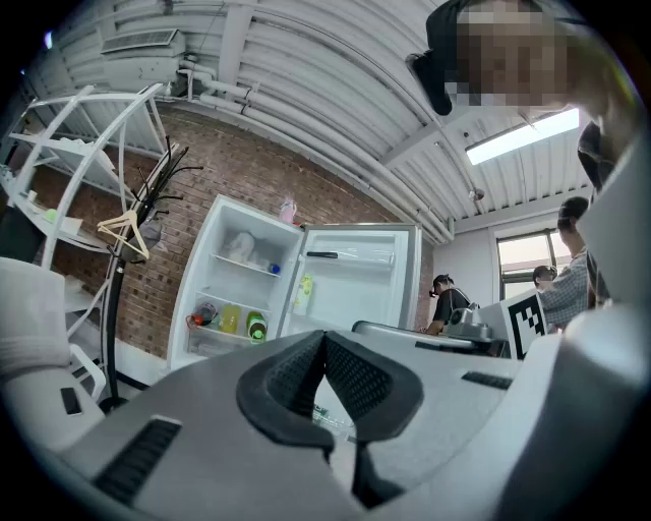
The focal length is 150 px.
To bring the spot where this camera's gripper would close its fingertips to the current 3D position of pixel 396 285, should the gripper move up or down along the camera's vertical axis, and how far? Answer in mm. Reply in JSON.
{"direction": "down", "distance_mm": 33}

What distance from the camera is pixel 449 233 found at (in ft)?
7.558

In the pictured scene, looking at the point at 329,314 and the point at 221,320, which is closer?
the point at 329,314

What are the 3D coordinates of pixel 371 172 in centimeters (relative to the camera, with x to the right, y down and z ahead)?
(51.7, -99.3, 159.6)

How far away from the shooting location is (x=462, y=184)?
163.8cm

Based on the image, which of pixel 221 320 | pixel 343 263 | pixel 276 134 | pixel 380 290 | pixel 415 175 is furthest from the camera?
pixel 415 175

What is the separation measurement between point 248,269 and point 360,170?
4.941ft

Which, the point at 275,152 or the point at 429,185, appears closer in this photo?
the point at 275,152

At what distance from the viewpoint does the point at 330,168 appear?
1.648 m

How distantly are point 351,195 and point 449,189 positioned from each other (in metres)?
1.530

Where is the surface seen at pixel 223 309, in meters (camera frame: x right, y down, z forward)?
(-0.564, 0.279, 0.726)

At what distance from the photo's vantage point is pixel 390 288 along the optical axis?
0.474 metres

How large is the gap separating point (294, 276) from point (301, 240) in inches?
8.30

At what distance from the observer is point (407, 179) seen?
1.847 metres

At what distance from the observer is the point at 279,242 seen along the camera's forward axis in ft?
3.165

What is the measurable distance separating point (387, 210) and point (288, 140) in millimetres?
1568

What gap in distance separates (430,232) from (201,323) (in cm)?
322.9

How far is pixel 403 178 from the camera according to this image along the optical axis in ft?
6.003

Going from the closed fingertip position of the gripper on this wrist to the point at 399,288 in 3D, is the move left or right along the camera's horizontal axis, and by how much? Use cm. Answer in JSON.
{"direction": "right", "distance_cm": 22.6}

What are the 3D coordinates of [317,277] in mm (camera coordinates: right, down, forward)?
(-35, 74, 611)

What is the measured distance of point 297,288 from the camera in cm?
62.9

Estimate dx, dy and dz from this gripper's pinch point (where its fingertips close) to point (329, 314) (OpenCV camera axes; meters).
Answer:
(0.001, 0.151, 0.430)

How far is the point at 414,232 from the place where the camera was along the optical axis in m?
0.507

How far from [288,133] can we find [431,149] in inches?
62.77

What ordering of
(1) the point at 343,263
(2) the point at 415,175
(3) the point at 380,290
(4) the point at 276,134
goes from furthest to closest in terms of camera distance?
(2) the point at 415,175, (4) the point at 276,134, (1) the point at 343,263, (3) the point at 380,290

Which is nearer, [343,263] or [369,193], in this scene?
[343,263]

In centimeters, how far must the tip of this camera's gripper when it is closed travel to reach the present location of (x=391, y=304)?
40.6
